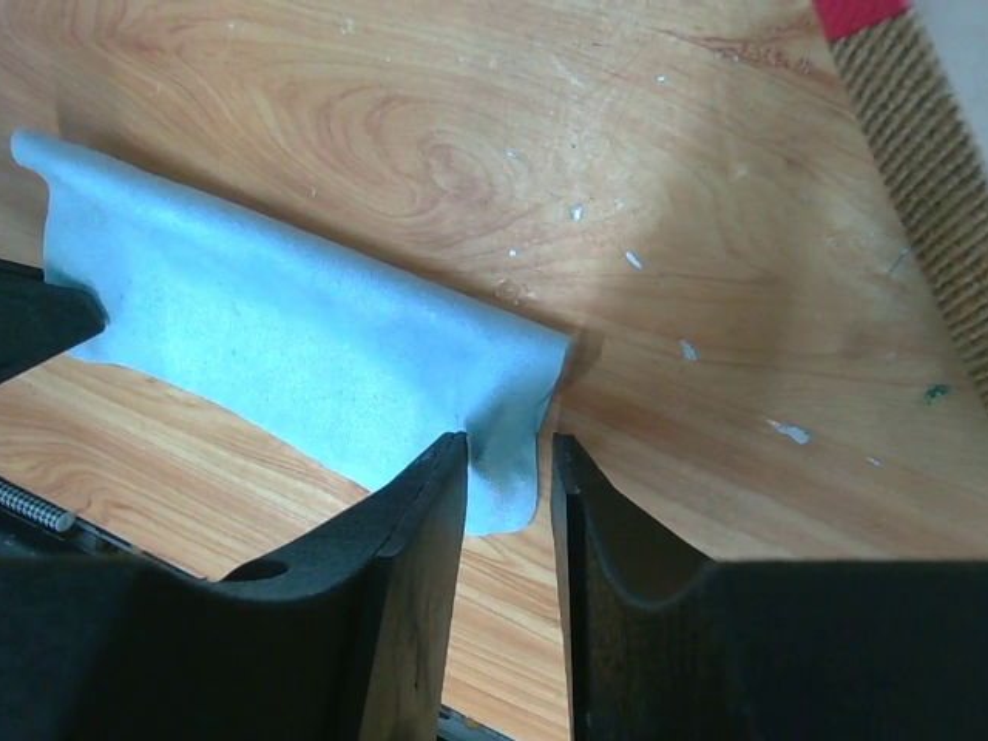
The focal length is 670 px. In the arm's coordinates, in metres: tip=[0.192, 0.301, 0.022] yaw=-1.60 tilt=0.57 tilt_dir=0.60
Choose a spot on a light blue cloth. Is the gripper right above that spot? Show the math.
Light blue cloth: pixel (341, 351)
Where the gripper would land: (509, 450)
Error right in the image ≈ -0.043 m
Error up in the image ≈ 0.018 m
Image right, in the arm's axes = (cos(yaw), sin(yaw)) = (cos(-1.60), sin(-1.60)) = (-0.029, -1.000)
Image up, in the arm's axes = (-sin(yaw), cos(yaw)) = (1.000, -0.029)
Move = error right × image right + error up × image up = -0.043 × (-0.029, -1.000) + 0.018 × (1.000, -0.029) = (0.019, 0.042) m
Goal = tip + move = (0.192, 0.301) + (0.019, 0.042) = (0.211, 0.343) m
Distance to move = √(0.019² + 0.042²) = 0.046 m
Lined up (within 0.02 m)? 0.046 ≥ 0.02, so no
